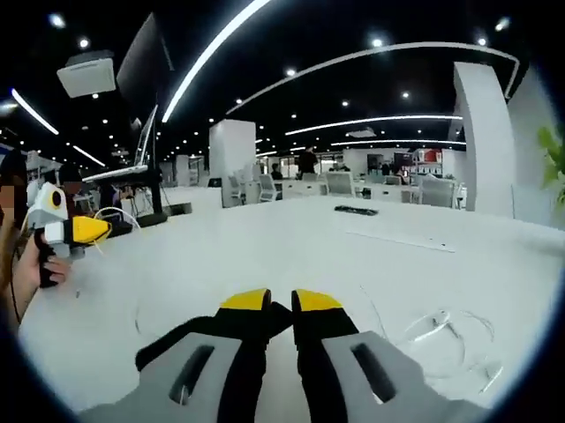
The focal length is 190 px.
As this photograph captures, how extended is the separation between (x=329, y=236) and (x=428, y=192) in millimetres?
1877

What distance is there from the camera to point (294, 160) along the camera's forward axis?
17.742 ft

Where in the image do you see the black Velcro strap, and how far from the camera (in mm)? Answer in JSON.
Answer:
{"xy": [357, 211], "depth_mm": 579}

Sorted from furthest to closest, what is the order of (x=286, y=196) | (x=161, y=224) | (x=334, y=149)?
(x=334, y=149) → (x=286, y=196) → (x=161, y=224)

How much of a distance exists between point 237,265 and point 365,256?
7.44 inches

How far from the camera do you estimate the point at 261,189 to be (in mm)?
3725

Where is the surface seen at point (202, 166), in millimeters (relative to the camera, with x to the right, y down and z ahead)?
(-2442, -1400, 5357)

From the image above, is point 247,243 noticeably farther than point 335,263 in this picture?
Yes

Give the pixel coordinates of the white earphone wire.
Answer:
(441,328)

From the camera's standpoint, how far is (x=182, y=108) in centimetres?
374.9

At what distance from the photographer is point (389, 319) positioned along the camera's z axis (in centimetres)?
12.1

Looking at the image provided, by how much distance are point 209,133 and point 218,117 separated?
539 mm

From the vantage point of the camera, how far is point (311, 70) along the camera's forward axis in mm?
2491

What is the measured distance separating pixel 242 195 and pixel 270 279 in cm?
423.8

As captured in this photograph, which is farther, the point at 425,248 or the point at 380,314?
the point at 425,248

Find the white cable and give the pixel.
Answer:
(123, 211)

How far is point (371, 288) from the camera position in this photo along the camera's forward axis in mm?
173

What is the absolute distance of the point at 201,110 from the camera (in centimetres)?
409.7

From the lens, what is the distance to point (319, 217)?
1.748ft

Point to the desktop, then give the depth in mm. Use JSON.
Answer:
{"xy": [291, 242], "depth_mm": 335}

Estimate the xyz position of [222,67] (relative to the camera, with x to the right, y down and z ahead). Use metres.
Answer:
(-1.027, -2.546, 2.465)
